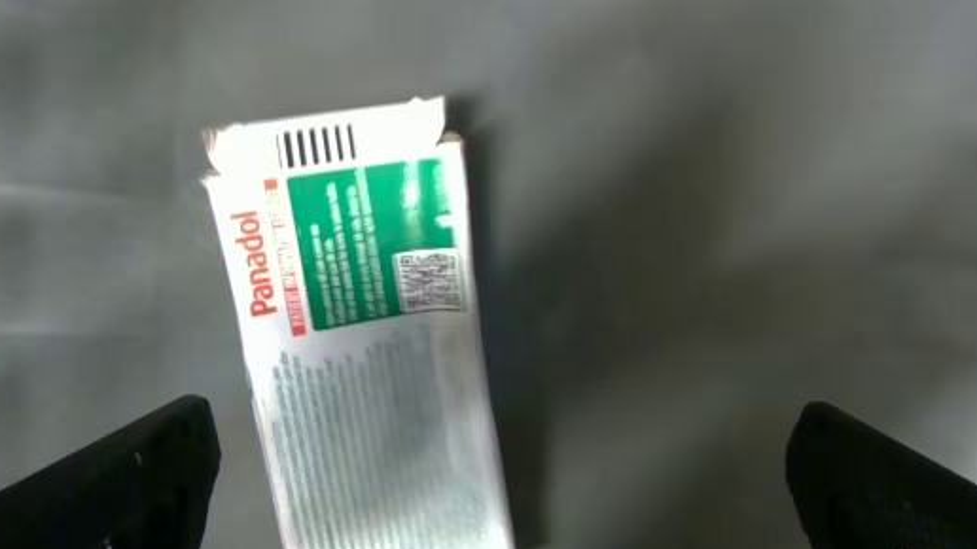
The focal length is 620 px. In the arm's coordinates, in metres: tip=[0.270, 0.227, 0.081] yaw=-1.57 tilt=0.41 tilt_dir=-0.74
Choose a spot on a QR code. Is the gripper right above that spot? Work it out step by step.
QR code: pixel (425, 267)
Spot straight below the gripper: (432, 335)
Offset right in the picture ≈ -0.002 m
Offset up in the picture ≈ 0.016 m
Picture right, in the arm's axes = (cos(yaw), sin(yaw)) = (cos(-1.57), sin(-1.57)) = (0.001, -1.000)
Picture up, in the arm's axes = (-sin(yaw), cos(yaw)) = (1.000, 0.001)
Move = offset right × picture right + offset up × picture up = -0.002 × (0.001, -1.000) + 0.016 × (1.000, 0.001) = (0.016, 0.002) m
Goal = tip + move = (0.270, 0.227) + (0.016, 0.002) = (0.286, 0.229) m
Distance to move = √(0.016² + 0.002²) = 0.016 m
Lined up (within 0.02 m)? 0.016 < 0.02, so yes
